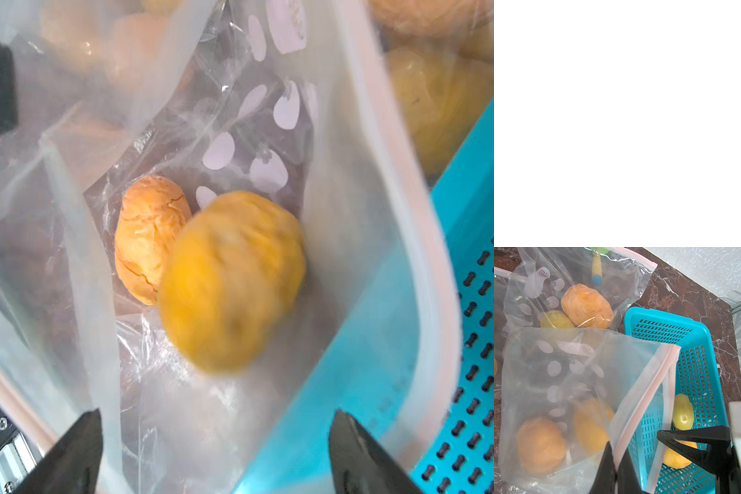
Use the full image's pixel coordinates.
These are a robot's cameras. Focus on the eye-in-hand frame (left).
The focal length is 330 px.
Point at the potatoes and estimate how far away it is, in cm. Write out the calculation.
Pixel: (148, 238)
Endpoints: (124, 285), (168, 179)
Apparent size = sqrt((168 - 124)^2 + (285 - 179)^2) = 115 px
Real size: about 7.5 cm
Depth = focal length * real size / apparent size = 330 * 7.5 / 115 = 21.5 cm
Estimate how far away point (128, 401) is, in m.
0.261
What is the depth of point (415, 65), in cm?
17.5
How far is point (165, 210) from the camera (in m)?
0.221
